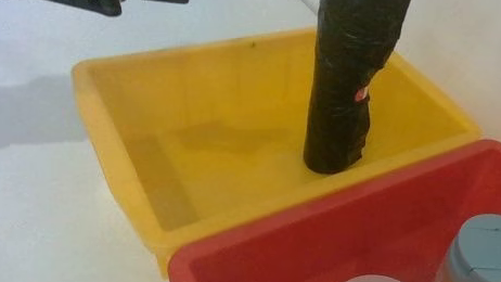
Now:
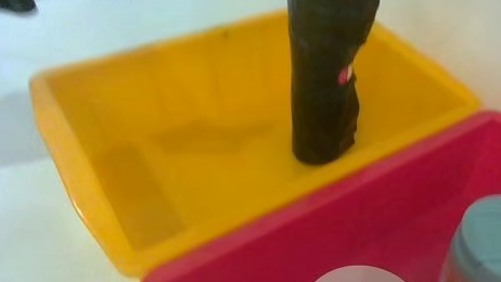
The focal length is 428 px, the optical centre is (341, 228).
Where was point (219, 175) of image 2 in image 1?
[234, 173]
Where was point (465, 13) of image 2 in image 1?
[473, 50]
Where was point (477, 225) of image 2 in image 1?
[472, 237]
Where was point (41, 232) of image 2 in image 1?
[63, 209]
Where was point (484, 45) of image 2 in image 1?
[487, 80]
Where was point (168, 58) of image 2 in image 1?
[200, 61]
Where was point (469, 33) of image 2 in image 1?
[475, 68]
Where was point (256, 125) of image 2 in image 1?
[272, 131]
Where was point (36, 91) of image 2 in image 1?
[78, 79]
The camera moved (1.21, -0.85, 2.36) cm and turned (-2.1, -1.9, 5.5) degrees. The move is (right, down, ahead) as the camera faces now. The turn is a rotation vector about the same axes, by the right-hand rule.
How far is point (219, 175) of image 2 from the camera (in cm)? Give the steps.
Same point in image 1: (234, 173)
Lens distortion: small
Without the rotation = (234, 173) rotated by (2.1, 1.9, -5.5) degrees = (243, 167)
Parallax in x = 243 - 219 = 24 px
Pixels from centre = 243 - 341 = -98 px
Depth = (focal length · move right - pixels from centre · move ahead) / parallax = (428 · 1.21 - (-98) · 2.36) / 24 = (517.88 - (-231.28)) / 24 = 749.16 / 24 = 31.2 cm
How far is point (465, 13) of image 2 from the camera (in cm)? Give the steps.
Same point in image 1: (473, 50)
Lens distortion: small
Without the rotation = (473, 50) rotated by (2.1, 1.9, -5.5) degrees = (472, 16)
Parallax in x = 472 - 465 = 7 px, too small to triangulate
Depth by eye ≈ 32.3 cm
